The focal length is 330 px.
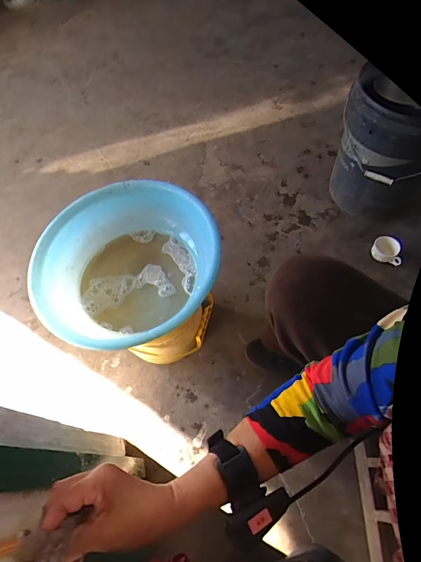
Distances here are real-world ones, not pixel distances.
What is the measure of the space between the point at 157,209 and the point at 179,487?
53.4cm

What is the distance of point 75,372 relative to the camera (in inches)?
34.76

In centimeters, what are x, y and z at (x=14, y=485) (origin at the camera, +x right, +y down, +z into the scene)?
(-19.1, 19.9, 31.9)

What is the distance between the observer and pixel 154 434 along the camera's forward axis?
78.1 centimetres

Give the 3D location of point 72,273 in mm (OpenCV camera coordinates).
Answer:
(-294, -15, 697)

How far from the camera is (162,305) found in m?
0.650

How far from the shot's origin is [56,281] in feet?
2.125

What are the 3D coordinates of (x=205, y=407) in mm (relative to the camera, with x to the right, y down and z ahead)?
(-12, 312, 804)

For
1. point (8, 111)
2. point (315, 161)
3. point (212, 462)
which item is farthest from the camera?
point (8, 111)

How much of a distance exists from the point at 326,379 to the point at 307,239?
0.727 meters

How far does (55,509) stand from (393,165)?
972 millimetres

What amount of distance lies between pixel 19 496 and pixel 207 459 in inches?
7.48

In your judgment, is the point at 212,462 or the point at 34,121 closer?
the point at 212,462

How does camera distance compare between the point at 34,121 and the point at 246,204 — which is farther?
the point at 34,121

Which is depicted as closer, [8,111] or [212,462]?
[212,462]

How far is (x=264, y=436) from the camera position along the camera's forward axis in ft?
1.135

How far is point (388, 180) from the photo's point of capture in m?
0.854

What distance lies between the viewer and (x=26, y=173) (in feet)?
4.140

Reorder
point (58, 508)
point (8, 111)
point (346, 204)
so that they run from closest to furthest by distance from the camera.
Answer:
point (58, 508) < point (346, 204) < point (8, 111)

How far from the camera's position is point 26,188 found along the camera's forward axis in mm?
1204

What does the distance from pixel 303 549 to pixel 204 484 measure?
0.513m

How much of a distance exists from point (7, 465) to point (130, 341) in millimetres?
233

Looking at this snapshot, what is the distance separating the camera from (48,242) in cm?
65.1
